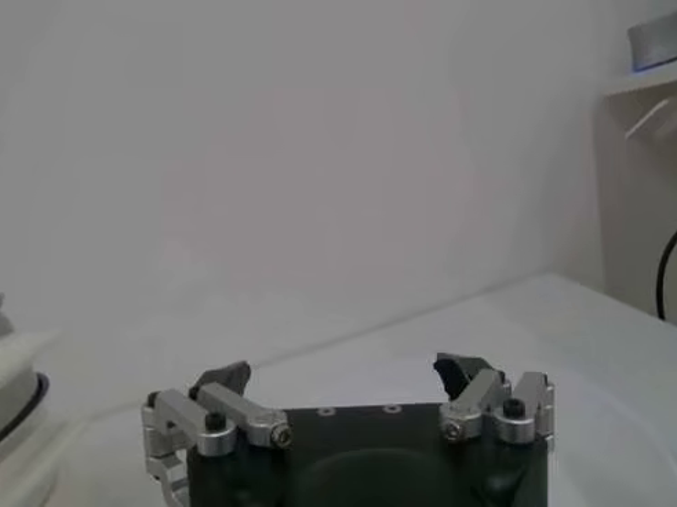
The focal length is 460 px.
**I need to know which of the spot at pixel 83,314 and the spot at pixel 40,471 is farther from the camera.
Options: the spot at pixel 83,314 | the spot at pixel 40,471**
the spot at pixel 83,314

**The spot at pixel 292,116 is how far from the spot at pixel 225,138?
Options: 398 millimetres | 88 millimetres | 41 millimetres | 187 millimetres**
88 millimetres

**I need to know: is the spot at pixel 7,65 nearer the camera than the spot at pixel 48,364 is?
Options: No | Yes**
Yes

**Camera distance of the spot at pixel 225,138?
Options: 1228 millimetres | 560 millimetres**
560 millimetres

